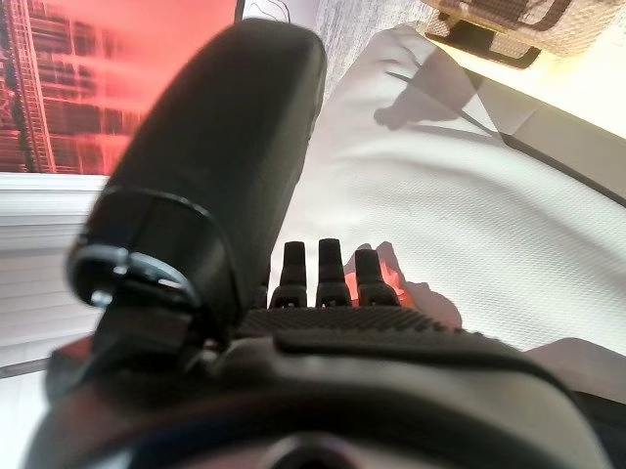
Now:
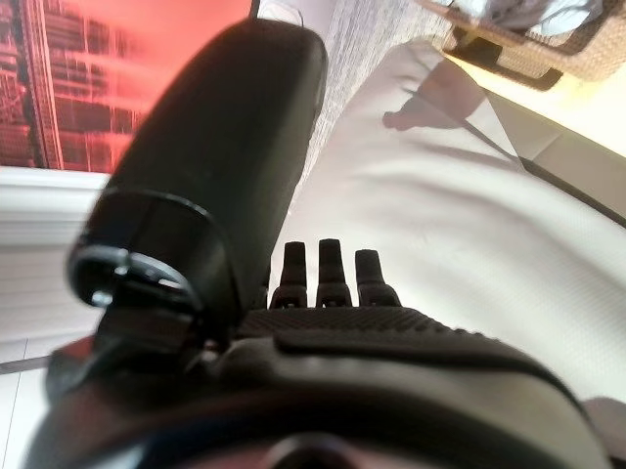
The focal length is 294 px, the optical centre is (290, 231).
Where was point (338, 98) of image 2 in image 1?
[327, 88]
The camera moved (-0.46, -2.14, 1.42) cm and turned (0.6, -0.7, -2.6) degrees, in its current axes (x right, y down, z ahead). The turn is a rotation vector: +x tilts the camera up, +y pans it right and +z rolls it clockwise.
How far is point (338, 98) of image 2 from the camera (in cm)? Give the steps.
In image 1: (327, 88)
Lens distortion: small
Corrected for the turn = (327, 88) rotated by (-0.6, 0.7, 2.6) degrees = (337, 93)
Disparity in y = 93 − 98 = -5 px, too small to triangulate
Depth ≈ 145.2 cm
